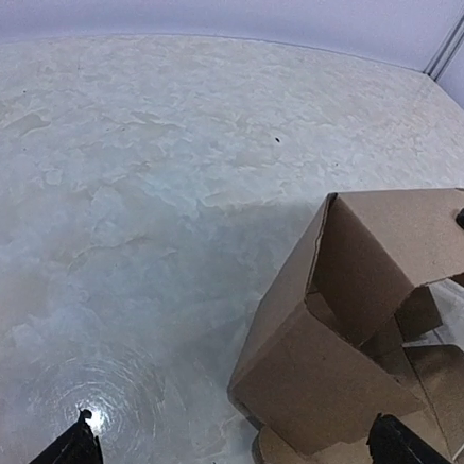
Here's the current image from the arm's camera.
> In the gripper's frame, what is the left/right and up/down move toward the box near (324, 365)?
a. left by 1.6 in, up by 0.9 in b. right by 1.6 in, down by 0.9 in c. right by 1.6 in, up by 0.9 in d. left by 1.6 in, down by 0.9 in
b
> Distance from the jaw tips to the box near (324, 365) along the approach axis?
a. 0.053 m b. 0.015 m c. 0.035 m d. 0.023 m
a
